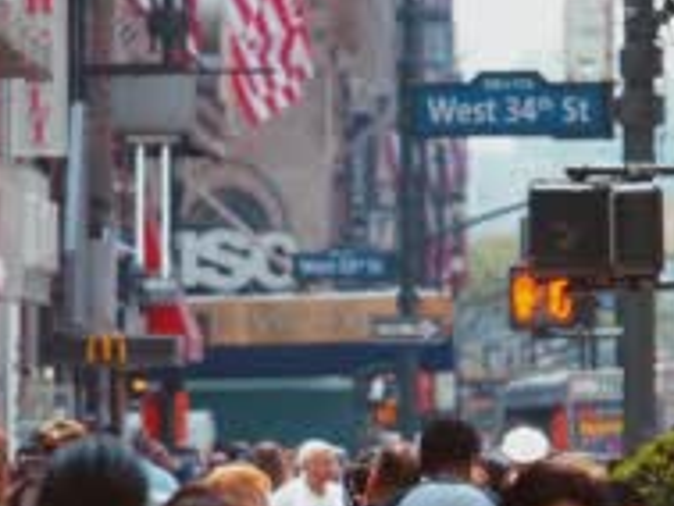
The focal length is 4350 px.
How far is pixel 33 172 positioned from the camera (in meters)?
63.5

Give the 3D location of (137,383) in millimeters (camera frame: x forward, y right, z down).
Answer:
(79808, -3666, 2389)

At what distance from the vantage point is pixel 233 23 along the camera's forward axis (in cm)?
7999

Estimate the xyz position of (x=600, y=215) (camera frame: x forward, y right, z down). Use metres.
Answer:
(26.58, 1.61, -0.23)

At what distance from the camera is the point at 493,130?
41857 millimetres

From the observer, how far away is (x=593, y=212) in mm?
26560

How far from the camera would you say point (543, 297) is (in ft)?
126

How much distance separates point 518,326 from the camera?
133ft

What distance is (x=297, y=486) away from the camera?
25.7 metres

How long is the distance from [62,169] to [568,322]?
34335 millimetres

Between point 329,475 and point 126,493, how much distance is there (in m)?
17.7

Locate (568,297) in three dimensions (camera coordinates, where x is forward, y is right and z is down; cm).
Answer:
(3543, 189, 36)

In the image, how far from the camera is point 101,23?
256ft

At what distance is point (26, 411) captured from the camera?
62.4 m
